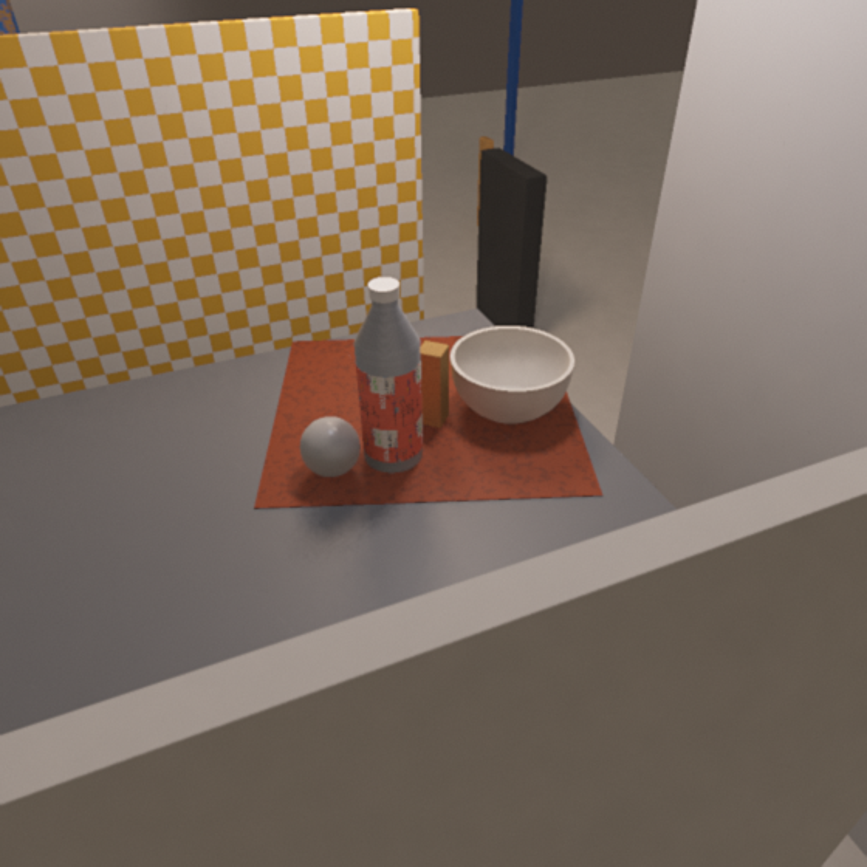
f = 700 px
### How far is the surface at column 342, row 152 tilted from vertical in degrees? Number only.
0

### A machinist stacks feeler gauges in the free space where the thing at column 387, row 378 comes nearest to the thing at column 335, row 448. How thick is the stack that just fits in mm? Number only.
5

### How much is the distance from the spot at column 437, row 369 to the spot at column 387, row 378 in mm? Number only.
106

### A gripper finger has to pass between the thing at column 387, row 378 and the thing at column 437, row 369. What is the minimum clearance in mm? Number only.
30

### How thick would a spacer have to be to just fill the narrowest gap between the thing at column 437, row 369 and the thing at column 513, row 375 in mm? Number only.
6

